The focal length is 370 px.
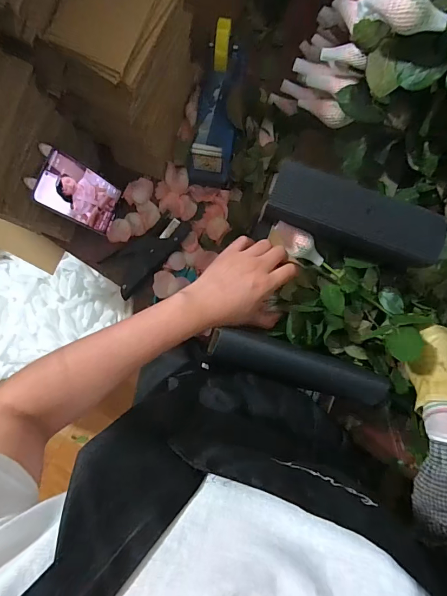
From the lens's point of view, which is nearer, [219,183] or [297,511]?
[297,511]

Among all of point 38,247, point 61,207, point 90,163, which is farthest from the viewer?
point 38,247

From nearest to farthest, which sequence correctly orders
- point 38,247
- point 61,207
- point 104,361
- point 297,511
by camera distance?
point 297,511
point 104,361
point 61,207
point 38,247

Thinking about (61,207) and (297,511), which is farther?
(61,207)

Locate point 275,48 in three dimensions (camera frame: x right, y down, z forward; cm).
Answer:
(8.5, -40.5, 60.8)

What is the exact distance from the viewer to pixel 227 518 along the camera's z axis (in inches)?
8.70

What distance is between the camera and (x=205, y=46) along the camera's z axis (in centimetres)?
53.1

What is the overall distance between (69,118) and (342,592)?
0.56 meters

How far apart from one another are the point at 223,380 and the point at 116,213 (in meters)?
0.32

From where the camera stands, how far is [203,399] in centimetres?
42.9

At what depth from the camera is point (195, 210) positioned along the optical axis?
594 millimetres

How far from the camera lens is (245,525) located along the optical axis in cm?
22.2

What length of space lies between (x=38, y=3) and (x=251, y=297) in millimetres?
350

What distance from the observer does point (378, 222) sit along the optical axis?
43.9 centimetres

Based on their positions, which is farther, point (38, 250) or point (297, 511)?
point (38, 250)

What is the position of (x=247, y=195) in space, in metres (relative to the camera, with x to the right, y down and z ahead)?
(0.038, -0.165, 0.603)

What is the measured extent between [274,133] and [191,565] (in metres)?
0.58

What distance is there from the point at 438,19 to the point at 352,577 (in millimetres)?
473

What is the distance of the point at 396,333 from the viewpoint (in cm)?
44.3

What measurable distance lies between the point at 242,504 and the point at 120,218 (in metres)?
0.48

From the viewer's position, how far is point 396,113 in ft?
1.65

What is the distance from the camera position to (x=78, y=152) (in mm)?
540

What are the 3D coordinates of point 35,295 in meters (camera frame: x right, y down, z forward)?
(-0.561, -0.007, 1.121)
